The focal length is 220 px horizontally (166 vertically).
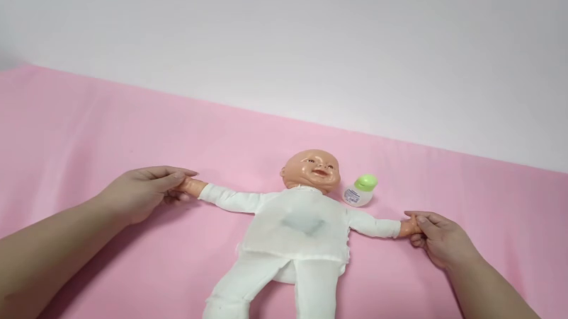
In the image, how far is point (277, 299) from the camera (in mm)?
269

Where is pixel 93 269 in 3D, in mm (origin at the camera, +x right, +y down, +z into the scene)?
(-259, 198, 303)

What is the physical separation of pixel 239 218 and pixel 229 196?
0.057 meters

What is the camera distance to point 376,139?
77.1 centimetres

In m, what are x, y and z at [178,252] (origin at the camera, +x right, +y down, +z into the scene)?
(-0.164, 0.191, 0.336)

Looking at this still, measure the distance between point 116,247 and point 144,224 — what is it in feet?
0.186

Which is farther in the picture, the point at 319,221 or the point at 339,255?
the point at 319,221

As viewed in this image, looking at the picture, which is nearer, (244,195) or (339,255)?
(339,255)

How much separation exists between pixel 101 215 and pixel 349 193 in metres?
0.397

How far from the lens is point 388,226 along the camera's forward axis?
0.358 metres

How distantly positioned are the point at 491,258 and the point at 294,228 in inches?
16.93

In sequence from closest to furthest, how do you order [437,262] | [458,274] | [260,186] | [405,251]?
[458,274] → [437,262] → [405,251] → [260,186]

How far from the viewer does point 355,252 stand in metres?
0.349

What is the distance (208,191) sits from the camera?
396mm

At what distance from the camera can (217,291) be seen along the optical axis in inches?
9.33

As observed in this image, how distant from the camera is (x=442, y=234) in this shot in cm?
31.1

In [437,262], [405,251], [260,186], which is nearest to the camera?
[437,262]

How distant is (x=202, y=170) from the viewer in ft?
1.688

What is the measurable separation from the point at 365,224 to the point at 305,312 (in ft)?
0.709

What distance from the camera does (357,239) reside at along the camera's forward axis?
0.371 m

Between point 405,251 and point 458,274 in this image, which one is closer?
point 458,274

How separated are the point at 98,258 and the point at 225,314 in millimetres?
231

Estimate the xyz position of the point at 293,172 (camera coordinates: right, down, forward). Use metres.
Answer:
(0.018, 0.032, 0.409)
